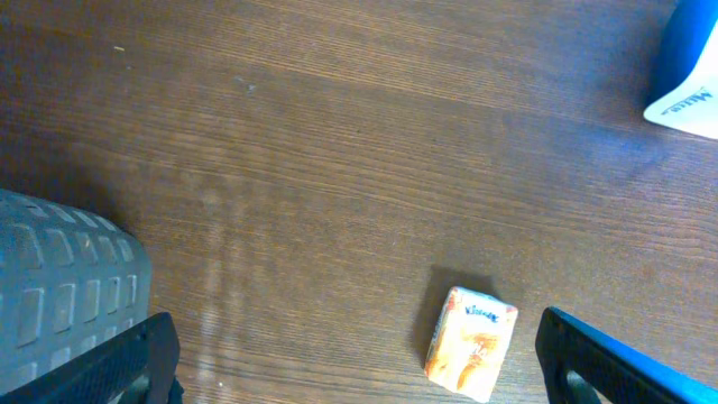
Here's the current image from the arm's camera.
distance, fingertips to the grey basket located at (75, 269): 19.6 centimetres
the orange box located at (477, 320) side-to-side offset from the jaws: Right 9.3 centimetres
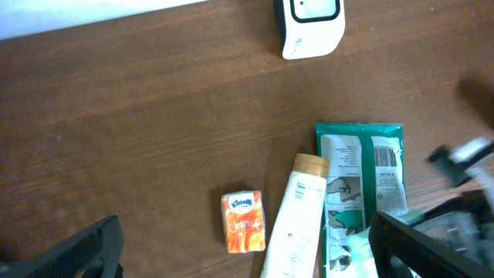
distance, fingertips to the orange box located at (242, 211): 24.9 centimetres
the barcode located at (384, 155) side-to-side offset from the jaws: Right 20.7 centimetres
